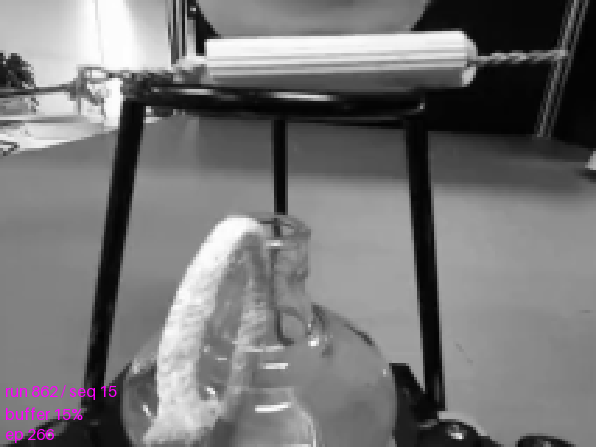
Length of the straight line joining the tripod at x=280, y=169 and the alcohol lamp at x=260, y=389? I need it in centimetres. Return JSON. {"estimate_cm": 11.3}
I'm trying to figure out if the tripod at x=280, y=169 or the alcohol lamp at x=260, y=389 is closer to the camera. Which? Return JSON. {"estimate": "alcohol lamp"}
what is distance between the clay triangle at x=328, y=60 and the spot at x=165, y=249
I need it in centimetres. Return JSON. {"estimate_cm": 25.2}
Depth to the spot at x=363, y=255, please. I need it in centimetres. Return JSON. {"estimate_cm": 32.3}
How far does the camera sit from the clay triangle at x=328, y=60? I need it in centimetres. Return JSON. {"estimate_cm": 9.2}
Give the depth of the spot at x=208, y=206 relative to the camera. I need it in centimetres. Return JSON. {"estimate_cm": 42.3}
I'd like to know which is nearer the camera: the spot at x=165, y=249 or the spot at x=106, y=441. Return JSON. {"estimate": "spot at x=106, y=441"}
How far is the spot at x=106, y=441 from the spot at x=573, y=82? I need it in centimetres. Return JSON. {"estimate_cm": 149.4}
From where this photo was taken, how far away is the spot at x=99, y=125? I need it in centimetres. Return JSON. {"estimate_cm": 90.6}
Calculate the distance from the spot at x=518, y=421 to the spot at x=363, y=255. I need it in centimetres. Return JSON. {"estimate_cm": 17.1}
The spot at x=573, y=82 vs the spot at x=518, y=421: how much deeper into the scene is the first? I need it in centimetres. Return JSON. {"estimate_cm": 105.6}
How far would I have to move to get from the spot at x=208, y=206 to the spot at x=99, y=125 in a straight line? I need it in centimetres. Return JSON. {"estimate_cm": 63.1}
